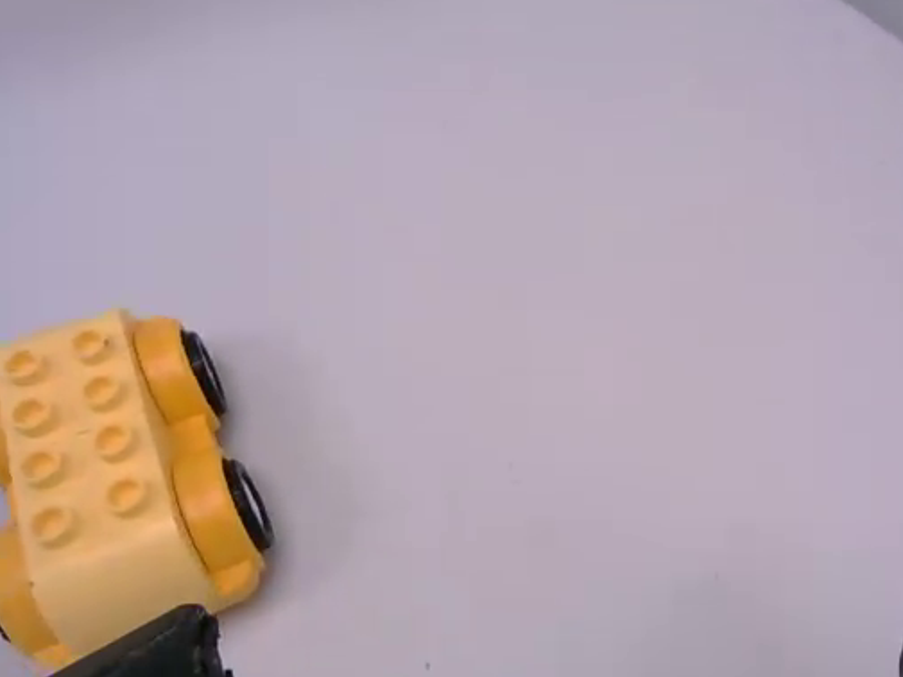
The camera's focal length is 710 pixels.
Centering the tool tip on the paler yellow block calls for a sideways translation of 0.099 m left.
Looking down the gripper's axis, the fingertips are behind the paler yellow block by 0.061 m.
